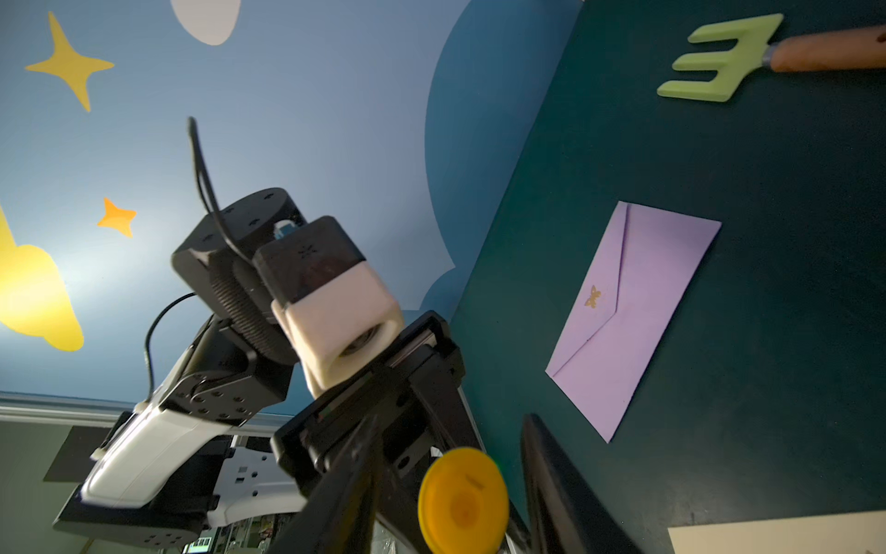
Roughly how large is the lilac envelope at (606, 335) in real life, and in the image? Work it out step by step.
Physical size ~ 21.9 cm
Edge pixels: (572, 402), (670, 212)
Size in the image = sqrt((670 - 572)**2 + (402 - 212)**2) = 214 px
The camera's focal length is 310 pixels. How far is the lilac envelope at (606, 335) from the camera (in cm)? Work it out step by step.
Depth = focal length * physical size / size in the image = 310 * 21.9 / 214 = 31.7 cm
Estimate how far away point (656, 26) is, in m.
0.39
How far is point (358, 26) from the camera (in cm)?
48.8
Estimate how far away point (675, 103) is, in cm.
34.2
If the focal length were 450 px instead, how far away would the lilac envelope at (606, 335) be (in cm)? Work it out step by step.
Depth = focal length * physical size / size in the image = 450 * 21.9 / 214 = 46.1 cm
